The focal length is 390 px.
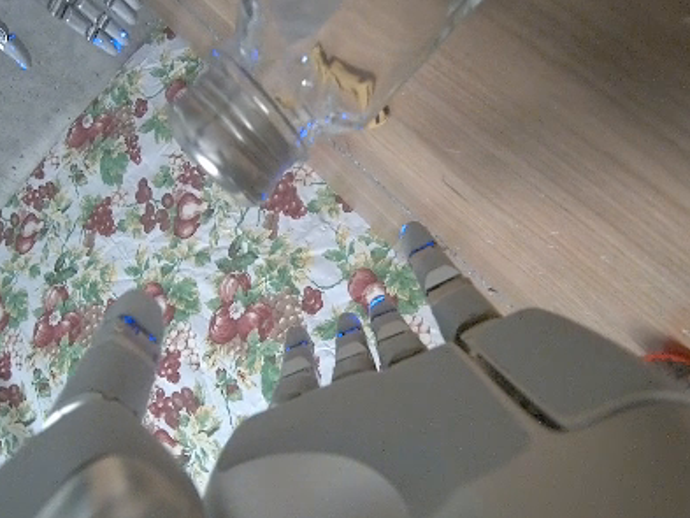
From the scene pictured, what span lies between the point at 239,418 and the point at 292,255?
0.909 ft

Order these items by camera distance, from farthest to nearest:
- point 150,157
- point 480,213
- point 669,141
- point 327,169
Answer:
1. point 150,157
2. point 327,169
3. point 480,213
4. point 669,141

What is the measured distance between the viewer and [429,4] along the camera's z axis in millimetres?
112

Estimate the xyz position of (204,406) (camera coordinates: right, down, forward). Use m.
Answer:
(-0.249, 0.241, 0.676)

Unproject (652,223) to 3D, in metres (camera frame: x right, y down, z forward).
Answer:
(0.113, -0.011, 0.150)

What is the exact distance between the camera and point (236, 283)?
725 mm

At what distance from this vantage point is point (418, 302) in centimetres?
64.9

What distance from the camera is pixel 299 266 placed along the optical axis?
2.321ft

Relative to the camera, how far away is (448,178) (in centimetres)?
26.8

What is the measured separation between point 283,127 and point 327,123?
14mm

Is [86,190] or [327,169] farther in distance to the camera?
[86,190]

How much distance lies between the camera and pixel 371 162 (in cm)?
38.6

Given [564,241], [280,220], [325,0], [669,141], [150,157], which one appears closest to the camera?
[325,0]

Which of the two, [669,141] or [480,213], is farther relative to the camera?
[480,213]

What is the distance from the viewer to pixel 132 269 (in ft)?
2.579

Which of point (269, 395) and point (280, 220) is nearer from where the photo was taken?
point (269, 395)

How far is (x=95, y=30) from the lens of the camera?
402 millimetres

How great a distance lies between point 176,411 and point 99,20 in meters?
0.555

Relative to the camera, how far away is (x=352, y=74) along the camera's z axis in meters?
0.107

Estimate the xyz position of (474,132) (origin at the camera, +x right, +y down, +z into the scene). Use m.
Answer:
(0.064, -0.057, 0.200)

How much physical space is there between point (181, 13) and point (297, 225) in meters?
0.352

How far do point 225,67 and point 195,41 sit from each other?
0.723 meters

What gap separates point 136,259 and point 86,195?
0.212 metres
